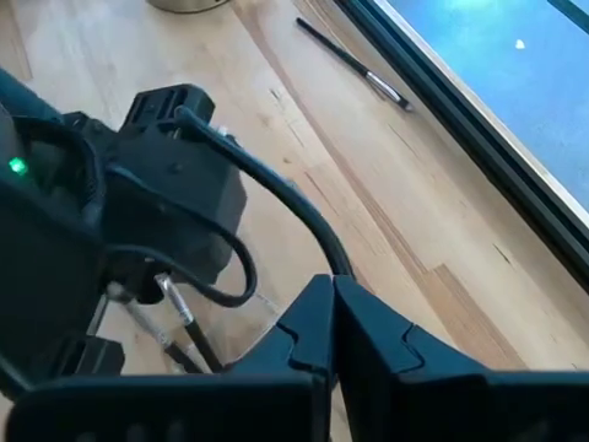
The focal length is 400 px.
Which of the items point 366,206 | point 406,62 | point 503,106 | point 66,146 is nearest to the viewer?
point 66,146

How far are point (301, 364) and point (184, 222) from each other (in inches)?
4.65

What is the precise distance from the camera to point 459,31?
155.6cm

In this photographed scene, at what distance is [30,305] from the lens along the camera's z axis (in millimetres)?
96

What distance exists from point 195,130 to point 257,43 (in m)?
0.255

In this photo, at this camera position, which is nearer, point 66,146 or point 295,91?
point 66,146

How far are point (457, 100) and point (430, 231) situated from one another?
114mm

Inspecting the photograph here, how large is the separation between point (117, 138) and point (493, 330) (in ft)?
0.814

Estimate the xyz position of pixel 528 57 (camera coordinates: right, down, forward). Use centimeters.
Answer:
(87.6, -61.4, 146.9)

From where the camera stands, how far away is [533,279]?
0.876 ft

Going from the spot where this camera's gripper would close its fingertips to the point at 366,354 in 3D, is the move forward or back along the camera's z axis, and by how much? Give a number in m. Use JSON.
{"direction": "back", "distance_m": 0.037}

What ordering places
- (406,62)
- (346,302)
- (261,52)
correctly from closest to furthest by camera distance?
1. (346,302)
2. (406,62)
3. (261,52)

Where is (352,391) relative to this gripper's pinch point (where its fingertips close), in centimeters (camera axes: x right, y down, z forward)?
(0.0, 1.6, -2.7)

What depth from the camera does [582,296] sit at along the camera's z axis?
0.259 m

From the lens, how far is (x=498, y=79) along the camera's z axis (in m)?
1.436

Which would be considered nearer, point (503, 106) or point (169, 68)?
point (169, 68)

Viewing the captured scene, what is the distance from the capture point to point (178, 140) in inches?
6.83

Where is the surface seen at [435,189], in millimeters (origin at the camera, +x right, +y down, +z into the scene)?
(108, -24, 303)

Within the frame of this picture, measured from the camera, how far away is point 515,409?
0.114ft

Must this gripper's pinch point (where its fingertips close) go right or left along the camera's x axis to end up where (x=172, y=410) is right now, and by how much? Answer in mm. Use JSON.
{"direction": "left", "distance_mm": 23}

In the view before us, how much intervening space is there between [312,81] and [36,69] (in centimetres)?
27.9

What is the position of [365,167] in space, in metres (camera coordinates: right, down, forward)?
(0.057, -0.043, 0.318)

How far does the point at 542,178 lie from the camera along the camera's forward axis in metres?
0.281

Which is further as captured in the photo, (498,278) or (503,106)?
(503,106)

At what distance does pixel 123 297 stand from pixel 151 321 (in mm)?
90

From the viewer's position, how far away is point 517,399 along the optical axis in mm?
34

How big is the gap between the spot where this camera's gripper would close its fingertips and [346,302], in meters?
0.023
